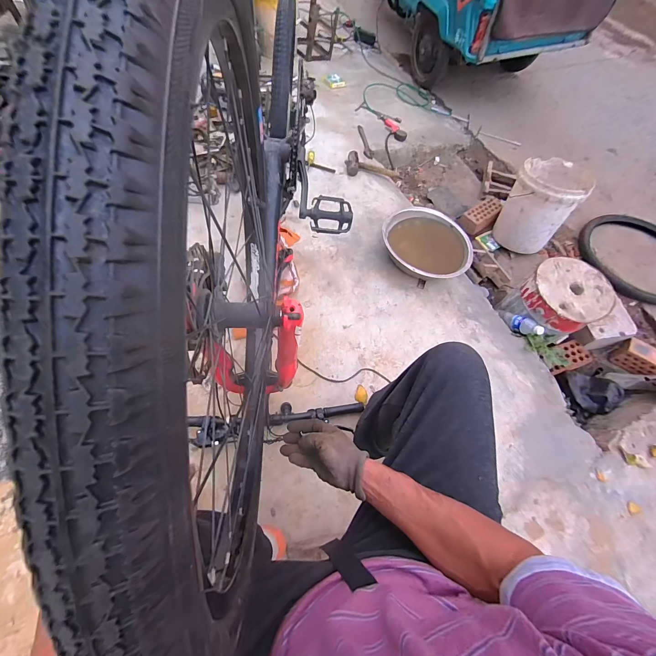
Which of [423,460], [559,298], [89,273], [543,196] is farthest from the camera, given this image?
[543,196]

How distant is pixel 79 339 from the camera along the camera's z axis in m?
0.07

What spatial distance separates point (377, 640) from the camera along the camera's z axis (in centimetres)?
28.5

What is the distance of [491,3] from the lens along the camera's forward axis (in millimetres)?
1648

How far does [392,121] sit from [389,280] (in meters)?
1.25

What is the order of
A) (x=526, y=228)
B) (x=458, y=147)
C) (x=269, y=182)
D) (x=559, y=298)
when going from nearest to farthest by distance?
1. (x=269, y=182)
2. (x=559, y=298)
3. (x=526, y=228)
4. (x=458, y=147)

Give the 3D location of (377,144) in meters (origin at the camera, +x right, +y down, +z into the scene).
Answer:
(0.282, -1.036, 1.752)

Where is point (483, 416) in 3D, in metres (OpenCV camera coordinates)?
(0.253, 0.143, 0.504)

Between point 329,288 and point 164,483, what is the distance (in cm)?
113.2

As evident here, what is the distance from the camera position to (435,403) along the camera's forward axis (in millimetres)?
510

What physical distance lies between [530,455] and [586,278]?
72.3cm

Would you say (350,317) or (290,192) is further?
(350,317)

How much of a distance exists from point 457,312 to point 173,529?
1247mm

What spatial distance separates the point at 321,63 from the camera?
2133 mm

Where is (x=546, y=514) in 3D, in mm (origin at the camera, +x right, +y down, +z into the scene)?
(614, 525, 874)

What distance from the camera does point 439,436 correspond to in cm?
49.9

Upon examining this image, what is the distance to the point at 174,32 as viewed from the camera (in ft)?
0.30

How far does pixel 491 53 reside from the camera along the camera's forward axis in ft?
6.09

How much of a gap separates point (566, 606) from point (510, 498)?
758mm

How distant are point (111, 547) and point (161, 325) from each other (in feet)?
0.19

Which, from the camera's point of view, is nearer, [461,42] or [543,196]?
[543,196]

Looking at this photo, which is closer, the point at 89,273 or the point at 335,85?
the point at 89,273

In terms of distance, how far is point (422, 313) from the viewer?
117.4 cm
